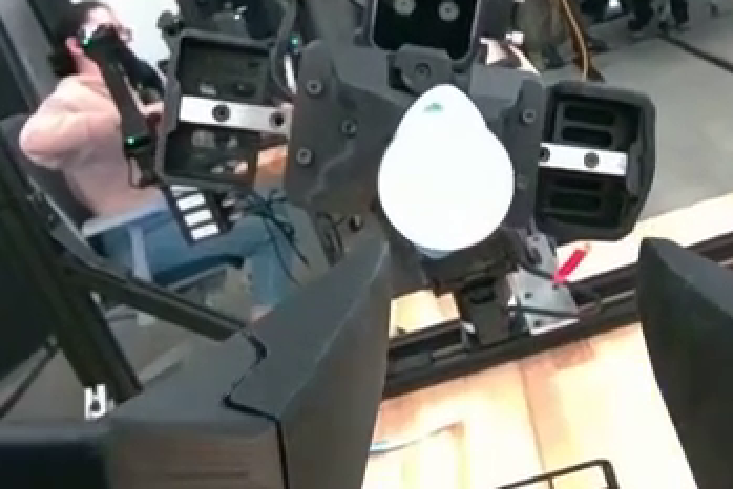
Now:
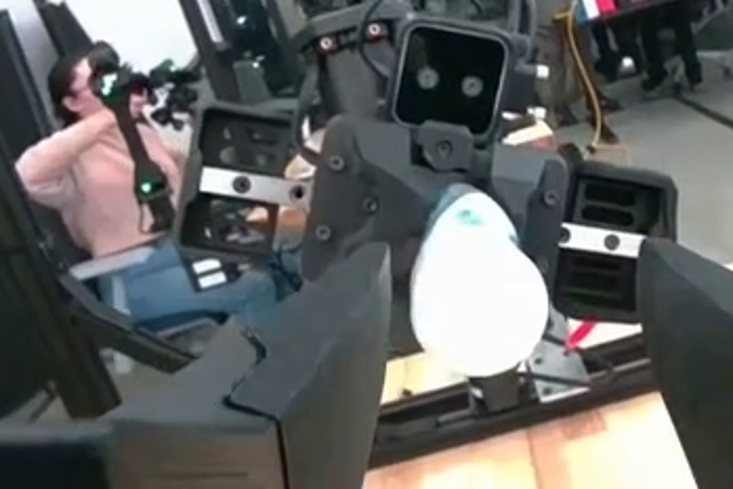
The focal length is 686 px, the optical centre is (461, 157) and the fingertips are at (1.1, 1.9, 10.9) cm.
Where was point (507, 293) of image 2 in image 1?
[482, 198]
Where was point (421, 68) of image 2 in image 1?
out of view
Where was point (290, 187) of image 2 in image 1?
[270, 114]
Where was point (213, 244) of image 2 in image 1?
[196, 174]
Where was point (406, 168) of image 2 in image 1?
[385, 92]
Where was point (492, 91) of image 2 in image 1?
[469, 15]
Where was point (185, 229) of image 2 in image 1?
[168, 160]
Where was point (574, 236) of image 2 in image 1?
[554, 155]
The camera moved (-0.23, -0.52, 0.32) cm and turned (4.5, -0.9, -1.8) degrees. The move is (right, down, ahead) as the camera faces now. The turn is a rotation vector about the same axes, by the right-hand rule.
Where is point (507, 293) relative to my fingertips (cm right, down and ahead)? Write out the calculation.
In image 1: (482, 198)
Lens distortion: small
With the camera's turn undone = (482, 198) rotated by (-4.5, 0.9, 1.8) degrees = (491, 253)
Disparity in y = 253 - 293 = -40 px
Pixels from centre = 253 - 157 = 96 px
Depth = (focal length * move down - pixels from centre * move ahead) / disparity = (686 * (-0.52) - 96 * 0.32) / (-40) = (-356.72 - 30.72) / (-40) = -387.44 / (-40) = 9.7 cm
Right of the camera = (x - centre x) * depth / focal length = (507 - 461) * 9.7 / 686 = 0.7 cm
Down from the camera = (y - centre y) * depth / focal length = (293 - 157) * 9.7 / 686 = 1.9 cm
Offset = (right, down, depth) - fingertips = (0.7, 1.9, 9.7) - (1.1, 1.9, 10.9) = (-0.4, 0.0, -1.2) cm
Is that point where the fingertips would close? yes
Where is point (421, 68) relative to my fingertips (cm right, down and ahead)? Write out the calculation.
In image 1: out of view, so can't triangulate
Estimated depth: about 27.5 cm
Right of the camera = (x - centre x) * depth / focal length = (421 - 461) * 27.5 / 686 = -1.6 cm
Down from the camera = (y - centre y) * depth / focal length = (68 - 157) * 27.5 / 686 = -3.6 cm
Offset = (right, down, depth) - fingertips = (-1.6, -3.6, 27.5) - (1.1, 1.9, 10.9) = (-2.7, -5.5, 16.6) cm
Is that point where the fingertips would close? no
